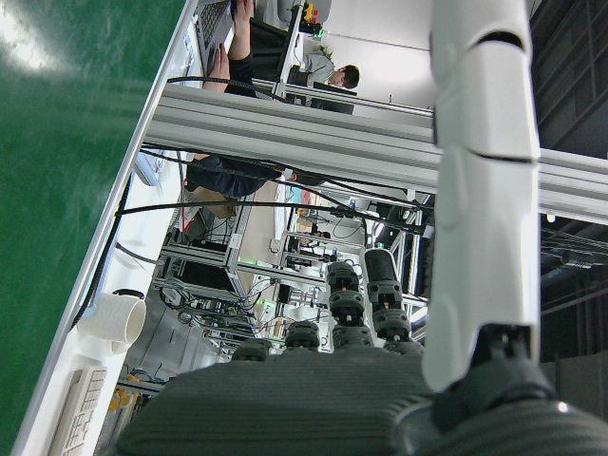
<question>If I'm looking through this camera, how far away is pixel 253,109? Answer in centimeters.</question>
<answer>46.9 cm</answer>
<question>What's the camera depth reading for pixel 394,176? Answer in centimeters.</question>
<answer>45.5 cm</answer>
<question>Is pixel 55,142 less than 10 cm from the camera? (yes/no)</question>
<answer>No</answer>
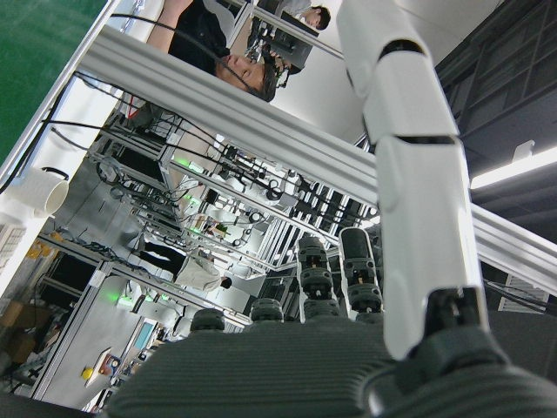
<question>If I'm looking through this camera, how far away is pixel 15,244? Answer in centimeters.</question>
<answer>91.3 cm</answer>
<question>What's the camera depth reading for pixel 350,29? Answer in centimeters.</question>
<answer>12.1 cm</answer>
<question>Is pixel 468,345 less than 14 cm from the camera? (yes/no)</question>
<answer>Yes</answer>
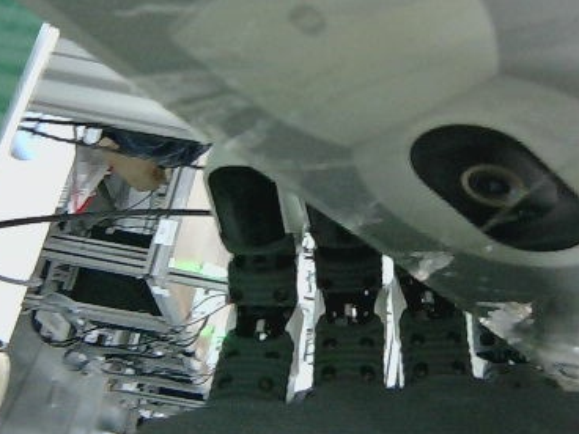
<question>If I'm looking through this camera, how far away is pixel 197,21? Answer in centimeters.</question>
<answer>9.9 cm</answer>
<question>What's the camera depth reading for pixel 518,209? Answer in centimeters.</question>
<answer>11.3 cm</answer>
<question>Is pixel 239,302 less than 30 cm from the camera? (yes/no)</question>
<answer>Yes</answer>
